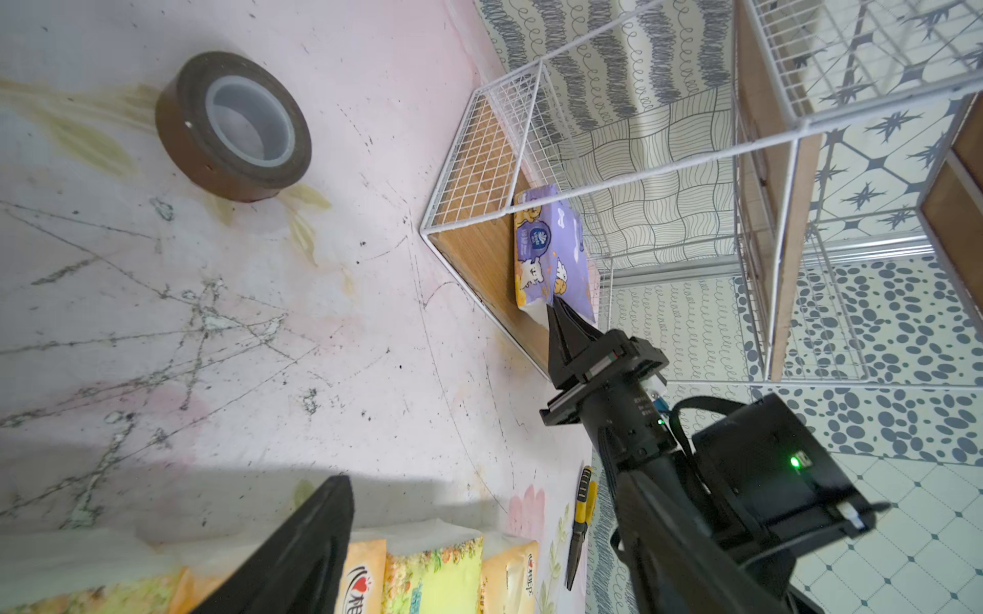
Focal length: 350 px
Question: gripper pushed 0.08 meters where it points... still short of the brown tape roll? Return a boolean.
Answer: true

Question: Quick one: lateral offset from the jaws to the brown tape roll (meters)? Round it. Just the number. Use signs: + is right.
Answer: -0.12

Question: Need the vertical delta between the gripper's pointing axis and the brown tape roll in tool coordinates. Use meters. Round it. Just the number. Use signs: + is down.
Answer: -0.08

